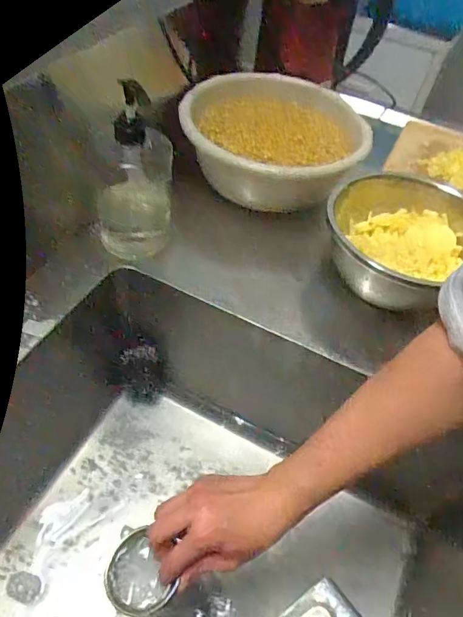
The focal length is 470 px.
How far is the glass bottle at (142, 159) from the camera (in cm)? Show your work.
Endpoints: (136, 80), (129, 261)
Actual size ≈ 21.6 cm
Apparent size = √((136 − 129)² + (261 − 80)²) = 181 px
Distance from the camera = focal length × actual size ÷ apparent size = 470 × 21.6 ÷ 181 = 56.1 cm
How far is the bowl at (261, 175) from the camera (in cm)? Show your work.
Endpoints: (183, 132), (372, 132)
Actual size ≈ 28.8 cm
Apparent size = 372 − 183 = 189 px
Distance from the camera = focal length × actual size ÷ apparent size = 470 × 28.8 ÷ 189 = 71.6 cm
